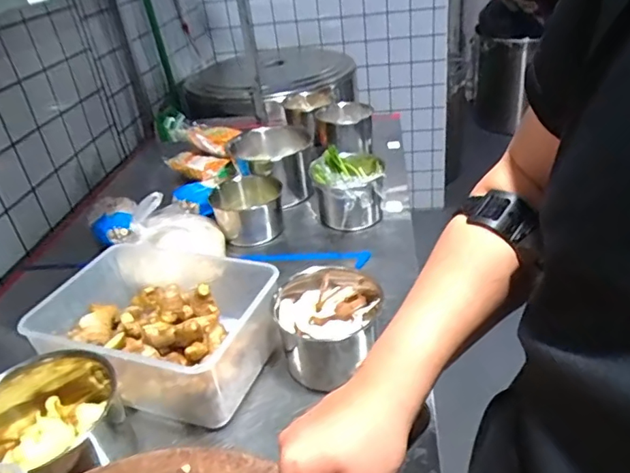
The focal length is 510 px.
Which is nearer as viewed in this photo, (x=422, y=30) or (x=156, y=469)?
(x=156, y=469)

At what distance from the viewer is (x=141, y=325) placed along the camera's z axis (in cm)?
77.4

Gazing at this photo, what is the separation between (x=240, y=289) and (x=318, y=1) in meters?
1.61

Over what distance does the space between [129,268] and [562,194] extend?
0.76 m

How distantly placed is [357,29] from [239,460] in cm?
196.7

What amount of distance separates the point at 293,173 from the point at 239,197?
0.13 meters

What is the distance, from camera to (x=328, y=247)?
1010mm

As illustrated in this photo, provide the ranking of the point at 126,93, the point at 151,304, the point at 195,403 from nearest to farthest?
the point at 195,403 < the point at 151,304 < the point at 126,93

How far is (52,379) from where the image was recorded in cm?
68.7

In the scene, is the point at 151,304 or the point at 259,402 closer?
the point at 259,402

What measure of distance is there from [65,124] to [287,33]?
1.15 meters

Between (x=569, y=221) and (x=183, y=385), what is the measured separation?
20.59 inches

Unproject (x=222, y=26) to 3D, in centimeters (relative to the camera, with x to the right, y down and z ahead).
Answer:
(-39.7, -90.1, 219.3)

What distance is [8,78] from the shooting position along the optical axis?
3.540 ft

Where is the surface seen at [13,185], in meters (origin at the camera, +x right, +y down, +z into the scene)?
(-0.635, -0.108, 1.091)

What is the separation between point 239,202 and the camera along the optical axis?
110.9 centimetres

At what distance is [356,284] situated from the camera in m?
0.75

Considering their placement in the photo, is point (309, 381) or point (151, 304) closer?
point (309, 381)

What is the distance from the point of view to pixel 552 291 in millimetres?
260

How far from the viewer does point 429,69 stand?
7.047ft

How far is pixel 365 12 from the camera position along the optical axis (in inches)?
82.47

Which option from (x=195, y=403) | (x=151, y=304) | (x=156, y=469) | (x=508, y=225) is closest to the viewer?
(x=508, y=225)

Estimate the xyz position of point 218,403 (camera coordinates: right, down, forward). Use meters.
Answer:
(-0.119, 0.207, 0.633)
